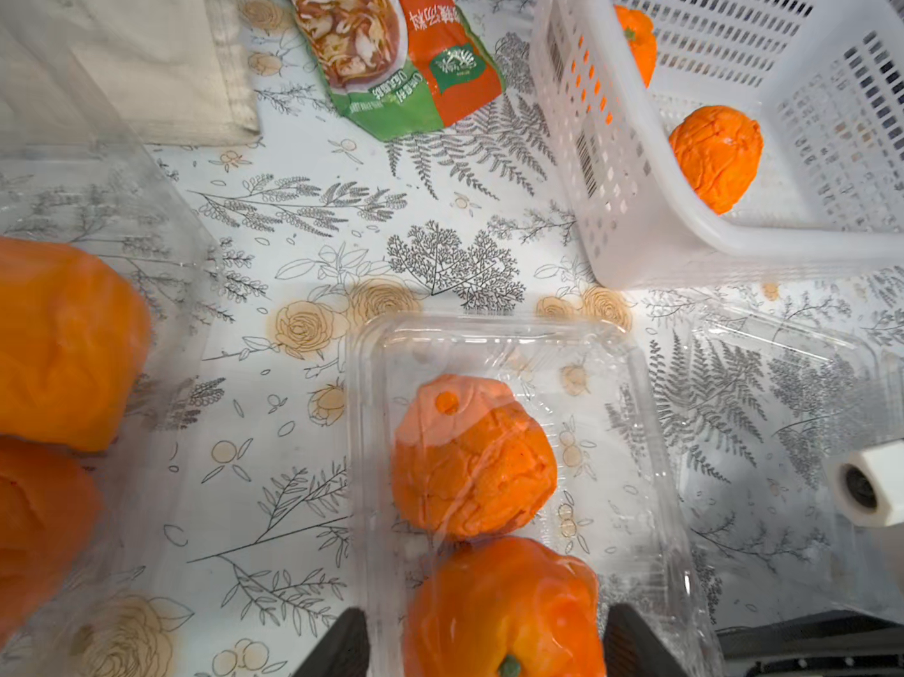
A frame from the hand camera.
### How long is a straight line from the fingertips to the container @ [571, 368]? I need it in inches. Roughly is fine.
Close to 7in.

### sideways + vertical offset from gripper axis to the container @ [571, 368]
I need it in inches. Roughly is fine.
The gripper should go 2in right and 1in down.

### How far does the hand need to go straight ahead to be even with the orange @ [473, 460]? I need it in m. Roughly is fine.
Approx. 0.08m.

